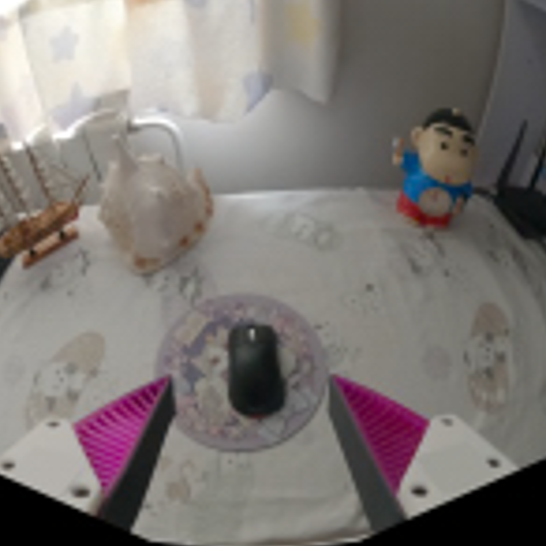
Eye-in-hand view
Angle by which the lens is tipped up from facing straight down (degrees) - 37 degrees
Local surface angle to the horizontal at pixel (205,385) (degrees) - 0 degrees
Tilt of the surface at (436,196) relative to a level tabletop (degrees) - 89 degrees
